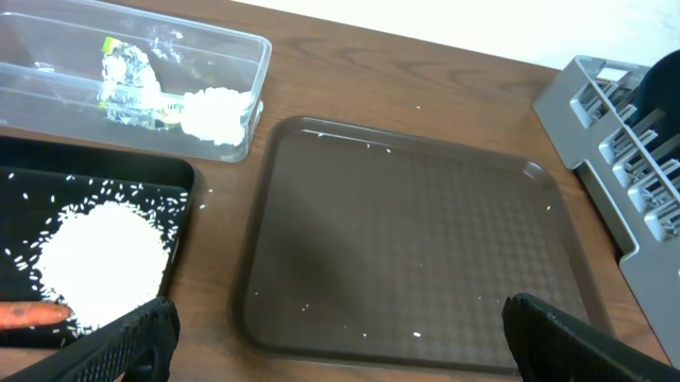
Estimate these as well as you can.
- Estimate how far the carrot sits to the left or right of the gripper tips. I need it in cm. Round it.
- 25 cm left.
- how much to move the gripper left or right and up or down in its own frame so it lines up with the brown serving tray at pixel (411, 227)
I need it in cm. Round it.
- 8 cm right, then 15 cm down.
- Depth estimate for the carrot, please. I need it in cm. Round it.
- 27 cm.
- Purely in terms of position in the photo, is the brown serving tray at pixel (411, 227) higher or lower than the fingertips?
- Higher.
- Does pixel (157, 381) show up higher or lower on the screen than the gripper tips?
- Lower.
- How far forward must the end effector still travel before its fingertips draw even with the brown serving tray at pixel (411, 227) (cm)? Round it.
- 28 cm.
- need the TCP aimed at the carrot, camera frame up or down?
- Down.
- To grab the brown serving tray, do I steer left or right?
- Right.
